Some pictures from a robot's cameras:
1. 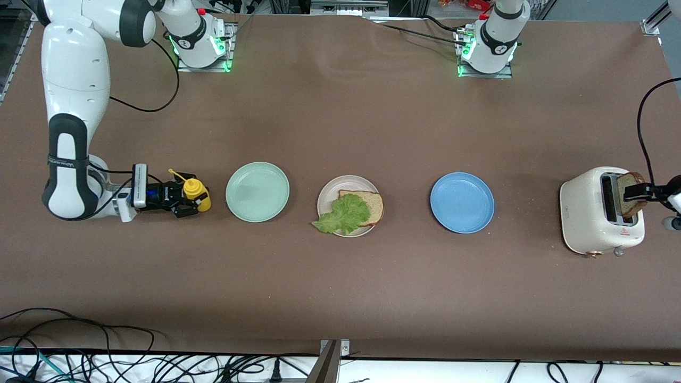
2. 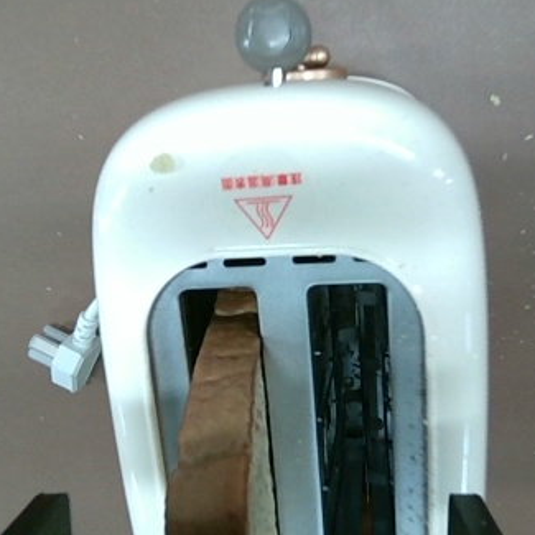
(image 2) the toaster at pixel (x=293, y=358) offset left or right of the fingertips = 0.8 cm to the right.
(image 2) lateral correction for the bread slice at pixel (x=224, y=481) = 0.9 cm to the left.
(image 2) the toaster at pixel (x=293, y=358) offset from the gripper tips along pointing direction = 5.2 cm.
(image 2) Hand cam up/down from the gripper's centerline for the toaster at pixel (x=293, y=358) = Up.
